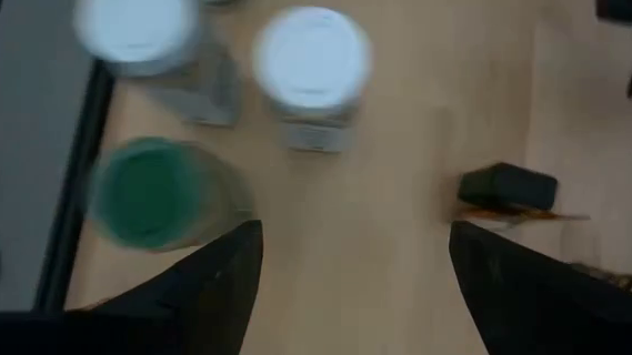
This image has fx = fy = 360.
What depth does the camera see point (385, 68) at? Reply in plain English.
In this image, the depth of point (385, 68) is roughly 0.405 m.
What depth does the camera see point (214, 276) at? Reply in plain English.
In this image, the depth of point (214, 276) is roughly 0.071 m.
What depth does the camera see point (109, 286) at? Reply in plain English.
In this image, the depth of point (109, 286) is roughly 0.383 m.
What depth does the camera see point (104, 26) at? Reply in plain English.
In this image, the depth of point (104, 26) is roughly 0.145 m.
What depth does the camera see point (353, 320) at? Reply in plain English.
In this image, the depth of point (353, 320) is roughly 0.232 m.
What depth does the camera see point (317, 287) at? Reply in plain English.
In this image, the depth of point (317, 287) is roughly 0.235 m.
